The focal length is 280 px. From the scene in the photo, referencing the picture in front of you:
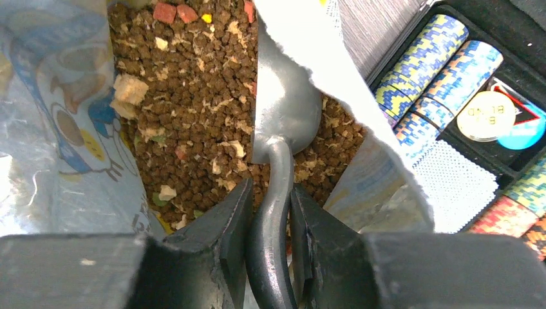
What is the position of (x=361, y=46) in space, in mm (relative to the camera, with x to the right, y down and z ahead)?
(99, -124, 315)

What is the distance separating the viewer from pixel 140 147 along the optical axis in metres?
0.214

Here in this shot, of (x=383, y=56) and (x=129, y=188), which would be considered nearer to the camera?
(x=129, y=188)

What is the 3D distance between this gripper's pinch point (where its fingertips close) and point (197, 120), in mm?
87

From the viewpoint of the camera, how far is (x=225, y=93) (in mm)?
208

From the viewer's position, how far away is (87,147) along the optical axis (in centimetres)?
15.4

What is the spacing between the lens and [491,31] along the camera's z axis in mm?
266

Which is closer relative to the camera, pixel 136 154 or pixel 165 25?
pixel 165 25

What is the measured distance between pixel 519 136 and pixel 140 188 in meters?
0.385

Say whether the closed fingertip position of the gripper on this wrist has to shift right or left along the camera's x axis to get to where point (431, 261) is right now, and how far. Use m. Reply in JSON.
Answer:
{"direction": "right", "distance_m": 0.021}

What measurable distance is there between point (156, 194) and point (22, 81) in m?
0.129

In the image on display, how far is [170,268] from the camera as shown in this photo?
43 millimetres

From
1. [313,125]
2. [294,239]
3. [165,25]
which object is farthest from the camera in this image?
[165,25]

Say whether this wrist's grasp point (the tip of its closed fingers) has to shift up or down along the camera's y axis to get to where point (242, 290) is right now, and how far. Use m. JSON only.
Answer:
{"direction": "down", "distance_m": 0.037}

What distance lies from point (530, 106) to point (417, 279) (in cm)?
36.9

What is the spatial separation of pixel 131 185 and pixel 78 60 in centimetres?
8.6

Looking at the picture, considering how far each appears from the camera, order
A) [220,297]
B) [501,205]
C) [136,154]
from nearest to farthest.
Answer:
[220,297] → [136,154] → [501,205]

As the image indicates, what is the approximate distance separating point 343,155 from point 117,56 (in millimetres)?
170

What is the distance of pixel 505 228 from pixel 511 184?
50mm

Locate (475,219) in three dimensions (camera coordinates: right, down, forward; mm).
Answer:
(230, 74, 316)

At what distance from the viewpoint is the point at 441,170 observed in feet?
1.005

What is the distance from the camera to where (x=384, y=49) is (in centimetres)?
31.3

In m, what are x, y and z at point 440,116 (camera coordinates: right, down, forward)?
(0.167, -0.039, 0.280)

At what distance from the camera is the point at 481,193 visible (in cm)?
31.0

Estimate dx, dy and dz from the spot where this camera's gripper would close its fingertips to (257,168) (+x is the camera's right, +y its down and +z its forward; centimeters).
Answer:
(-0.9, -0.7, 5.8)

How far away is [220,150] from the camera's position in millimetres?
204
